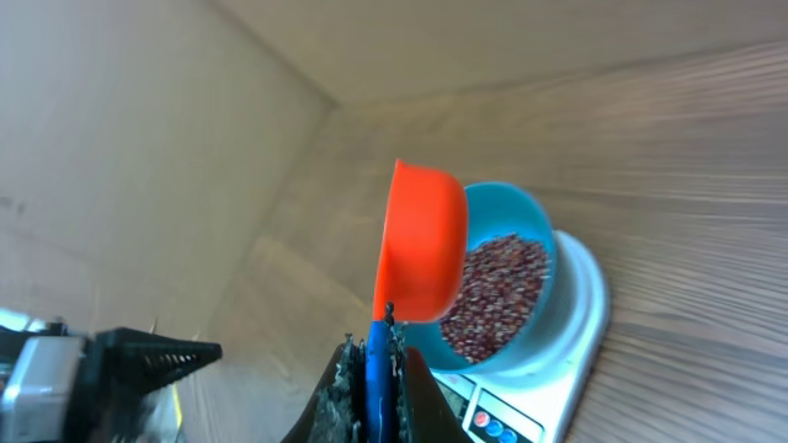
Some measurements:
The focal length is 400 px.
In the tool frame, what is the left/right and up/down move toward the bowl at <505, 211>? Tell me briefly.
Go 10.4 centimeters right and 7.4 centimeters down.

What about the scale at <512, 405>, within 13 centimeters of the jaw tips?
no

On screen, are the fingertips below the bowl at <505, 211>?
Yes.

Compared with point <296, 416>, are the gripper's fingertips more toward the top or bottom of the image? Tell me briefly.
The gripper's fingertips are closer to the top edge than point <296, 416>.

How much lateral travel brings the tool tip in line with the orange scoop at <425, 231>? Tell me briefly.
I'd say 1.2 centimeters right.

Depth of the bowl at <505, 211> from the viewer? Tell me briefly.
36.8 centimeters from the camera.

